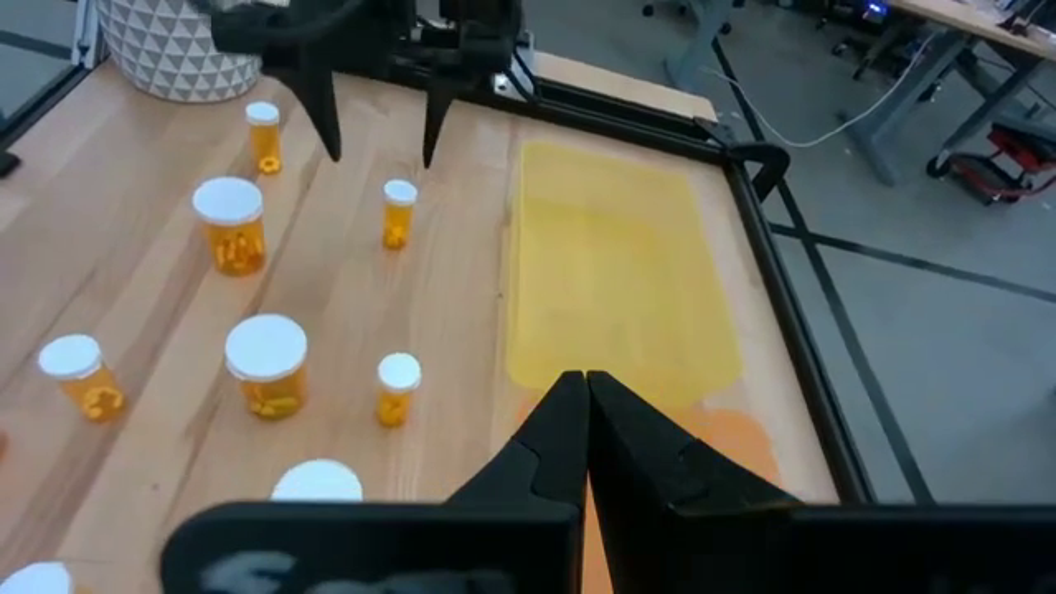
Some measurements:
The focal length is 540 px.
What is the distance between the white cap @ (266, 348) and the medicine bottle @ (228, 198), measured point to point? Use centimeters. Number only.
13

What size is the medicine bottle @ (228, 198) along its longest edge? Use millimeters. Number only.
75

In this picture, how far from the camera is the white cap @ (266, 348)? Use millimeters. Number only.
320

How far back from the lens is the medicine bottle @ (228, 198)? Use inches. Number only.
15

